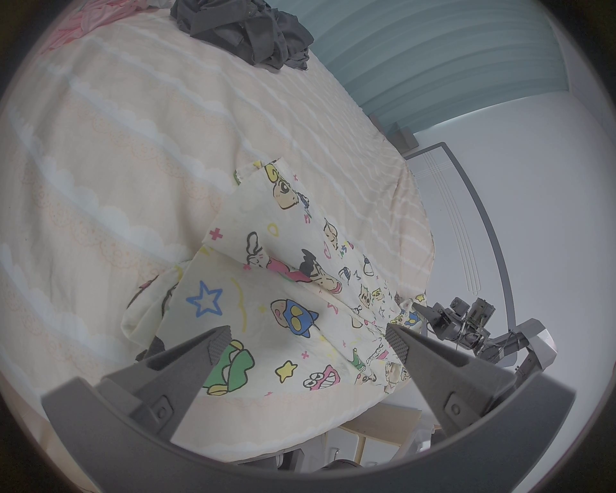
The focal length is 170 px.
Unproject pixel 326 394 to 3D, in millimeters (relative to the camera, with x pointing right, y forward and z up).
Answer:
(25, 165, -185)

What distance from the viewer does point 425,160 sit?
3.302ft

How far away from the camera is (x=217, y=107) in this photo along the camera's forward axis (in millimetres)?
142

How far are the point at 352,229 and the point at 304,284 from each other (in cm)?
18.2

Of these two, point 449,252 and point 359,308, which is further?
point 449,252

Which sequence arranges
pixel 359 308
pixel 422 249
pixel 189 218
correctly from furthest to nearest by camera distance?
pixel 422 249, pixel 359 308, pixel 189 218

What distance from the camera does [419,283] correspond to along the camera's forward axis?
538mm

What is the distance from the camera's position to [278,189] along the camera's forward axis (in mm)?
134

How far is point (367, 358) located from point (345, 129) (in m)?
0.595

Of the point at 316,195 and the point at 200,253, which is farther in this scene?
the point at 316,195

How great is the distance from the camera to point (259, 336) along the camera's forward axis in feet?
0.404

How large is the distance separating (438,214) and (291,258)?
1064mm

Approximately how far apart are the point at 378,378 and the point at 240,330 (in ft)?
0.987

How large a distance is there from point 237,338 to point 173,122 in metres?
0.199

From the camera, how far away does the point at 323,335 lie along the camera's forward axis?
0.156 m

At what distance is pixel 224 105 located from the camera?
14.9 centimetres

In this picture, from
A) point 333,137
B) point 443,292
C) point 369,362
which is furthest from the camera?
point 443,292

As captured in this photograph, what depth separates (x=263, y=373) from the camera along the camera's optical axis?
11.7 cm

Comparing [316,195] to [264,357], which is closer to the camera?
[264,357]

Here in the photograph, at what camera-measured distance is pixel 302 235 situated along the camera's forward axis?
150 mm

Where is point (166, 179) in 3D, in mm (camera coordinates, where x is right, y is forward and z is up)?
(-110, 100, 52)

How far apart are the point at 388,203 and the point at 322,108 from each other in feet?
1.183

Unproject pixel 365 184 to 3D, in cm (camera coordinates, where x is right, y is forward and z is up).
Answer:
(15.7, 41.8, 16.7)
